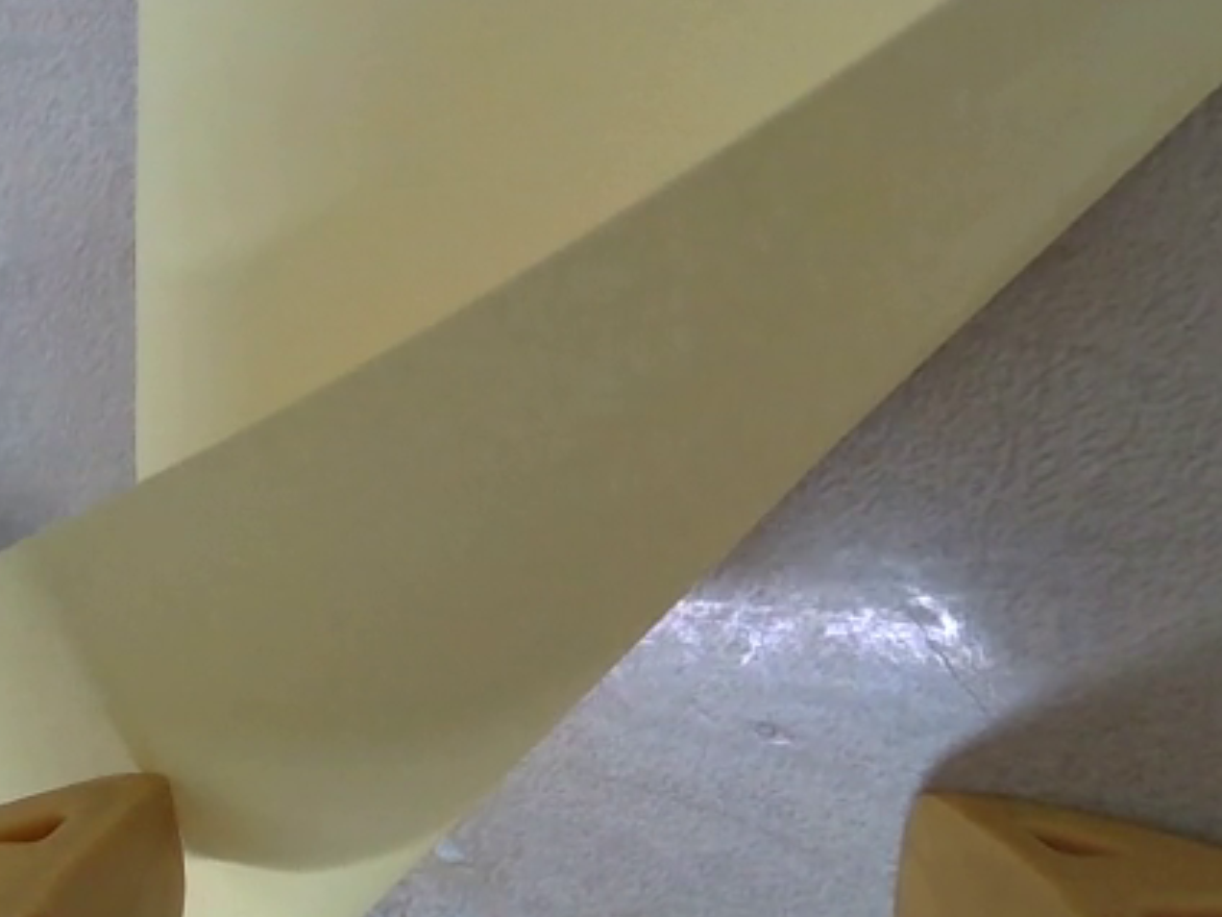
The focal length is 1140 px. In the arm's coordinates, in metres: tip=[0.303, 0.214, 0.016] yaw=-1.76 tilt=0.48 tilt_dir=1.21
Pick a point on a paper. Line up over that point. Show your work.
Paper: pixel (583, 367)
Spot straight below the gripper: (612, 748)
Error right in the image ~ 0.000 m
Error up in the image ~ 0.040 m
Image right, in the arm's axes = (cos(yaw), sin(yaw)) = (cos(-1.76), sin(-1.76)) = (-0.188, -0.982)
Image up, in the arm's axes = (-sin(yaw), cos(yaw)) = (0.982, -0.188)
Move = error right * image right + error up * image up = 0.000 * (-0.188, -0.982) + 0.040 * (0.982, -0.188) = (0.039, -0.008) m
Goal = tip + move = (0.303, 0.214) + (0.039, -0.008) = (0.342, 0.206) m
Distance to move = sqrt(0.039**2 + (-0.008)**2) = 0.040 m
Already lined up (within 0.02 m)? 0.040 >= 0.02, so no
